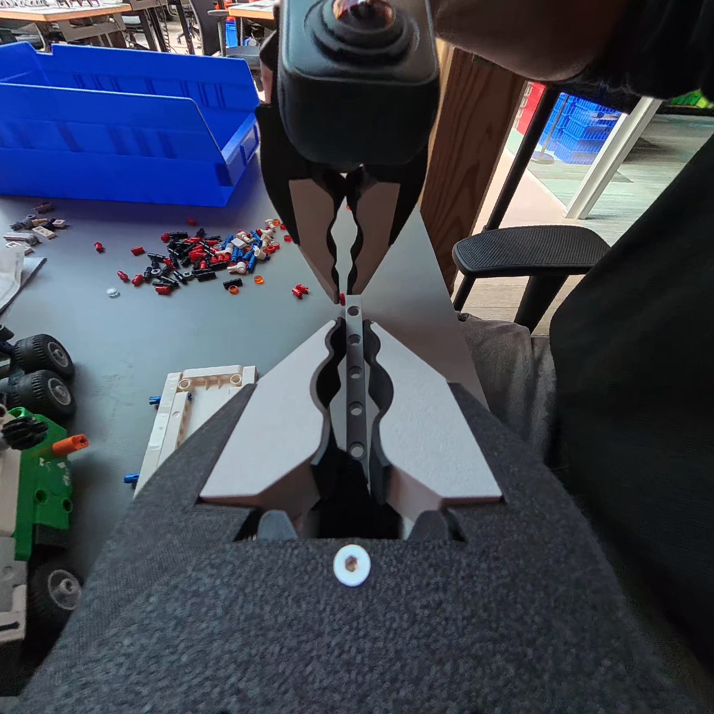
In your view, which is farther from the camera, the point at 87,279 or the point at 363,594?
the point at 87,279

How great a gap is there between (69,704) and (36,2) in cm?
390.6

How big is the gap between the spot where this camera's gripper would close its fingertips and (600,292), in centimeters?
28.5

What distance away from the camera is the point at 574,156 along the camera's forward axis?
2.618 metres

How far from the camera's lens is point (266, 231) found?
314 millimetres

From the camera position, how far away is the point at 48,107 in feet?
0.893

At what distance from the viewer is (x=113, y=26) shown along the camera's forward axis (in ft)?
7.962

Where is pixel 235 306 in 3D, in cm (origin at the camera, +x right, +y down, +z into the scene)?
(-10.2, -4.3, 25.3)

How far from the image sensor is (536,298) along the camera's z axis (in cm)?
49.3

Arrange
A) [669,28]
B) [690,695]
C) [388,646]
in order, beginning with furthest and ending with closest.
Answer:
[669,28], [690,695], [388,646]

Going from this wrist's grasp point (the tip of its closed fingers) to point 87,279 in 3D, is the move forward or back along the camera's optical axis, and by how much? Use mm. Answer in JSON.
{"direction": "forward", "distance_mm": 110}

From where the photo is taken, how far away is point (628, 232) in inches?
10.89

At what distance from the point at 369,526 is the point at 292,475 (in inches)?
1.85

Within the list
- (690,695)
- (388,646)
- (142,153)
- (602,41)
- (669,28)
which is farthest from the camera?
(142,153)

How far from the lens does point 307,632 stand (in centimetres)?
4.3

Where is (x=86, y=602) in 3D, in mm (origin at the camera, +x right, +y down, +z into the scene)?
(-45, 41, 50)

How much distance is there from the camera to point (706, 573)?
17.9 cm

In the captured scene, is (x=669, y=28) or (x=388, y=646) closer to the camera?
(x=388, y=646)

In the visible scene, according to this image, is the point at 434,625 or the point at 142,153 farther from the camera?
the point at 142,153

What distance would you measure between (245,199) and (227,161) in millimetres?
57

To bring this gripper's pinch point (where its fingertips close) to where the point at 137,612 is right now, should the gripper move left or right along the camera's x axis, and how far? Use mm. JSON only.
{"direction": "left", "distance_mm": 33}

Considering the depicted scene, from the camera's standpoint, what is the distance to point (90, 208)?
33.5cm

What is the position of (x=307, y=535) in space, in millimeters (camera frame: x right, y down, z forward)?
(-17, 60, 101)

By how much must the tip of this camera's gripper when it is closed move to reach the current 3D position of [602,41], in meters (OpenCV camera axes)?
(0.199, -0.240, 0.089)

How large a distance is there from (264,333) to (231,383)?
2.08 inches
